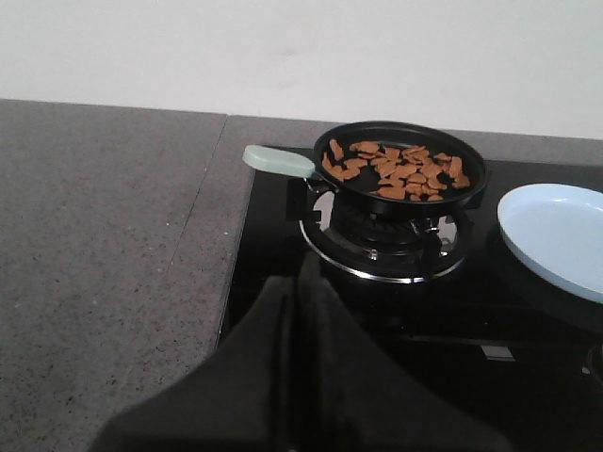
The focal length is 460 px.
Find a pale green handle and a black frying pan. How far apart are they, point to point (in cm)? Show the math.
Pale green handle: pixel (279, 161), depth: about 37.1 cm
Black frying pan: pixel (476, 187), depth: about 40.9 cm
Offset in the image plane: about 17.3 cm
Depth offset = 40.9 - 37.1 = 3.8 cm
Total distance = sqrt(offset in the image plane^2 + depth offset^2) = sqrt(17.3^2 + 3.8^2) = 17.7 cm
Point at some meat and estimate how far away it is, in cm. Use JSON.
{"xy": [400, 169], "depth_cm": 45.9}
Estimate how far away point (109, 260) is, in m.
0.43
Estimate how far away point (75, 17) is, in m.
0.64
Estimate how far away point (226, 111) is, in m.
0.72
